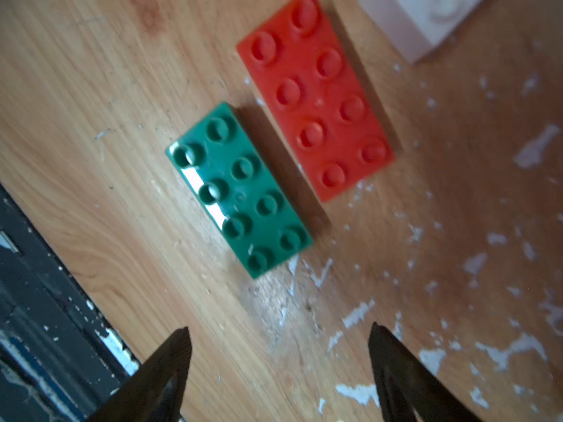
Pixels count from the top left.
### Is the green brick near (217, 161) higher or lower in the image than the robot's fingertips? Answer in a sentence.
In the image, the green brick near (217, 161) appears higher than the robot's fingertips.

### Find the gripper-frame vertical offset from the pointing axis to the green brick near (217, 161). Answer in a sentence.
I'd say 2.4 inches up.

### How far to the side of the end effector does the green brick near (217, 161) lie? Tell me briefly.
Maybe 1.0 inches to the left.

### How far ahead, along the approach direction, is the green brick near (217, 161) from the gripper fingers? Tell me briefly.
1.1 inches along the approach axis.

